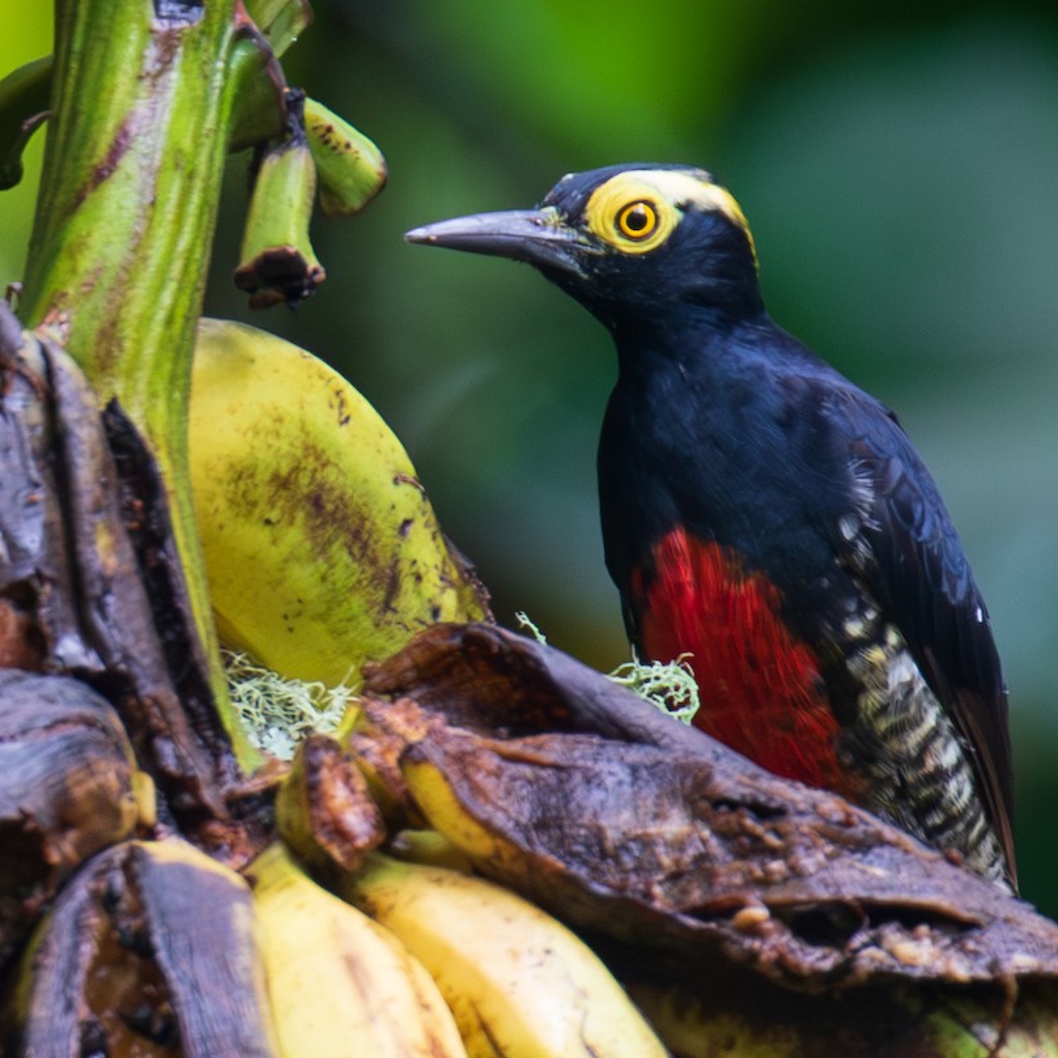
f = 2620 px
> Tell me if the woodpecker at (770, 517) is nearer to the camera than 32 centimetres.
No
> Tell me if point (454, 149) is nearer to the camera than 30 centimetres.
No
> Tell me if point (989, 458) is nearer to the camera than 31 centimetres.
No
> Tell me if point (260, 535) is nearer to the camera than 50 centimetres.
Yes
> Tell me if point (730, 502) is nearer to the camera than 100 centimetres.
Yes
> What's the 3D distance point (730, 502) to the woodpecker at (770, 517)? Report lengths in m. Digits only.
0.009
